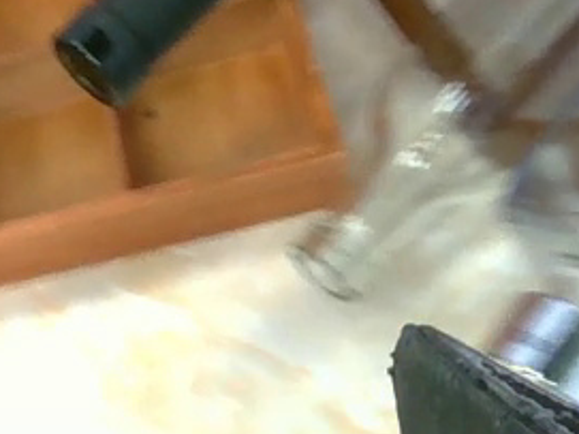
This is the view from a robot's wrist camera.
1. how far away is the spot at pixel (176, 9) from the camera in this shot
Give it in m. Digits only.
0.275
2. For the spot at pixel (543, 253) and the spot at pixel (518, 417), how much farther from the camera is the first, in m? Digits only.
0.141
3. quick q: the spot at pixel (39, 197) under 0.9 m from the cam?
Yes.
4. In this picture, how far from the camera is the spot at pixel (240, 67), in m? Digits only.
0.445
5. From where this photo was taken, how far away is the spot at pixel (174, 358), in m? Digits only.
0.393
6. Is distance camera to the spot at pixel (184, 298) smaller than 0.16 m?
No.
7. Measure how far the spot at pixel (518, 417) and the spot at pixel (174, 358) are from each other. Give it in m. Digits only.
0.296
